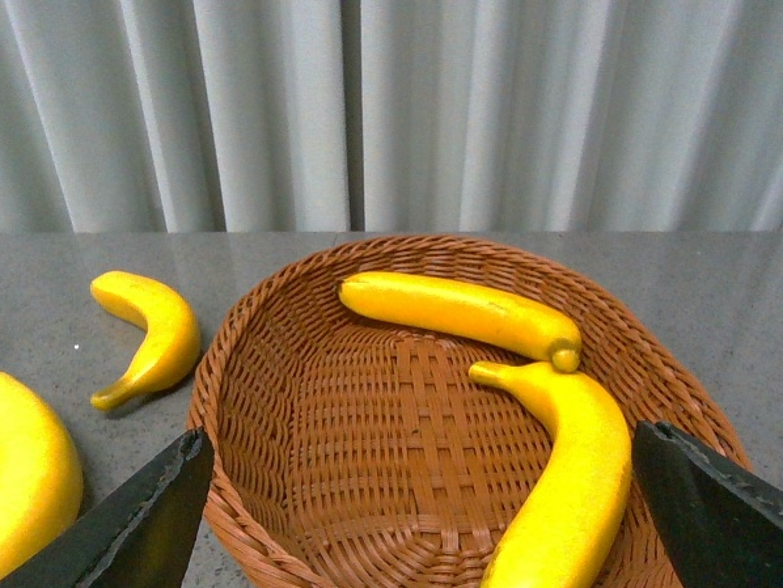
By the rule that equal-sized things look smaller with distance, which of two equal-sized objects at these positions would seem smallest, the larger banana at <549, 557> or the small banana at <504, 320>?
the small banana

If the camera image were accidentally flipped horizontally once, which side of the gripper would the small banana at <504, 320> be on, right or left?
left

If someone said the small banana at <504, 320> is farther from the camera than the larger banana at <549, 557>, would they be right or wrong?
right

